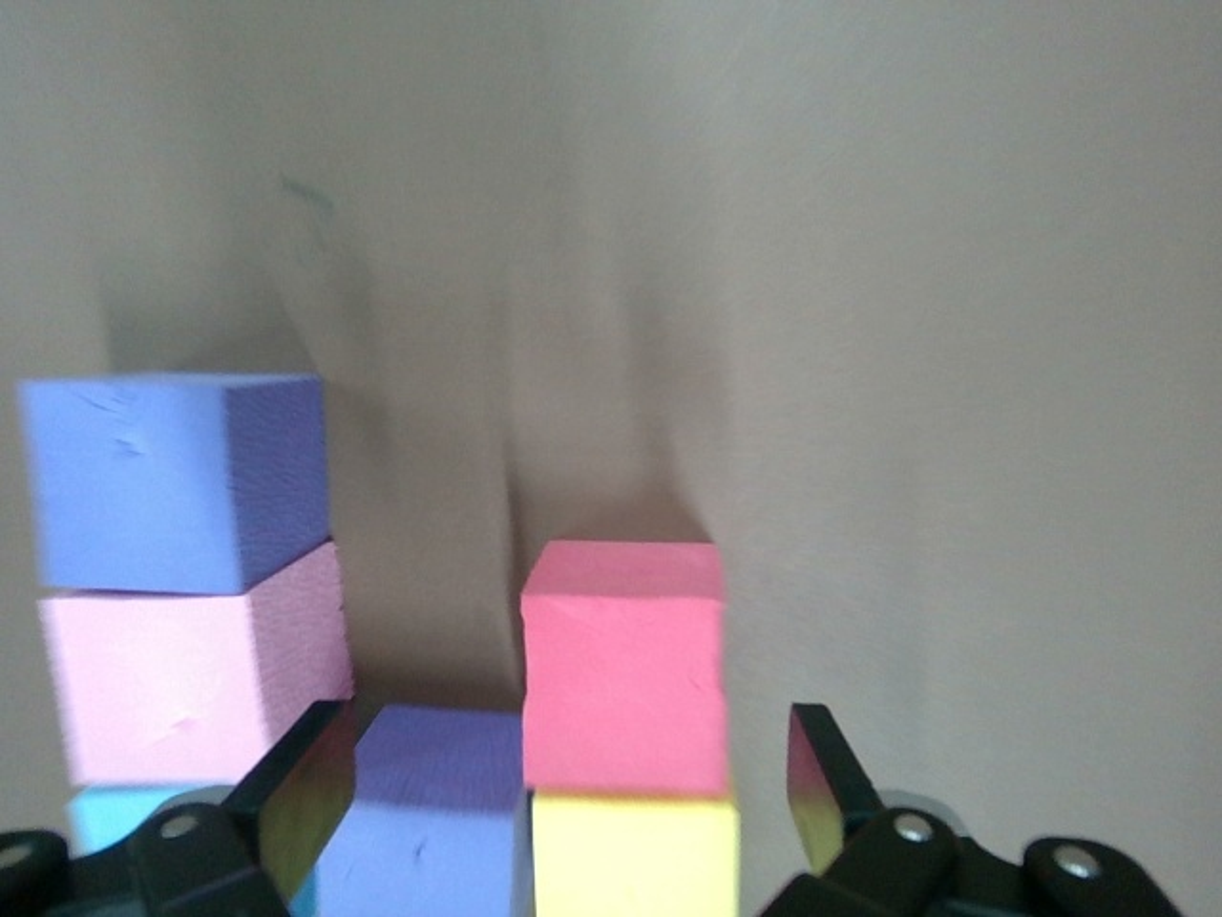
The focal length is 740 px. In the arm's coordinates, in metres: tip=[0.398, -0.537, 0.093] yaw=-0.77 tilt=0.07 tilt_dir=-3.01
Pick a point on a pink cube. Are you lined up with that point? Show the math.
Pink cube: pixel (625, 702)
Spot straight below the gripper: (586, 671)
Gap right in the image ≈ 0.010 m
Gap up in the image ≈ -0.009 m
Image right, in the arm's axes = (cos(yaw), sin(yaw)) = (cos(-0.77), sin(-0.77)) = (0.718, -0.696)
Image up, in the arm's axes = (-sin(yaw), cos(yaw)) = (0.696, 0.718)
Move = gap right · image right + gap up · image up = 0.010 · (0.718, -0.696) + (-0.009) · (0.696, 0.718) = (0.001, -0.013) m
Target = tip + move = (0.398, -0.537) + (0.001, -0.013) = (0.399, -0.550) m
Length of the move = √(0.001² + (-0.013)²) = 0.013 m
Lined up (within 0.02 m)? 0.013 < 0.02, so yes
